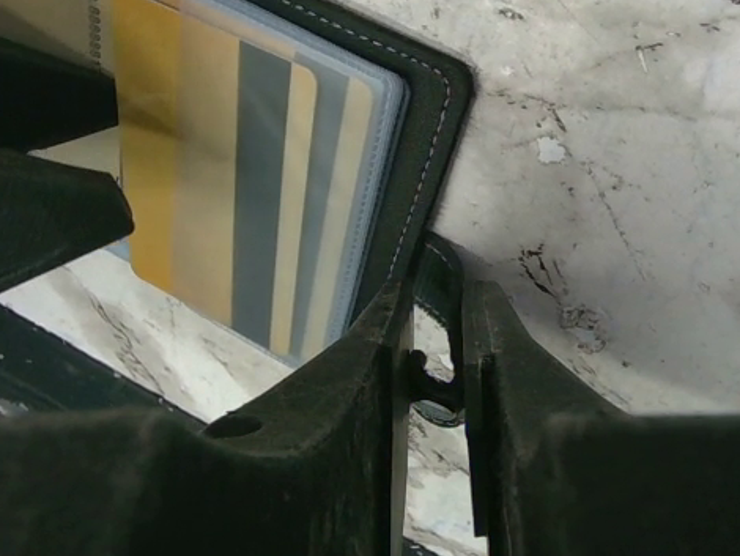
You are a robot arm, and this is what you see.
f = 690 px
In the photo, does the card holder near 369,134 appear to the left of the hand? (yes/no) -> yes
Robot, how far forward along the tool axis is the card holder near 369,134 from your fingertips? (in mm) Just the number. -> 19
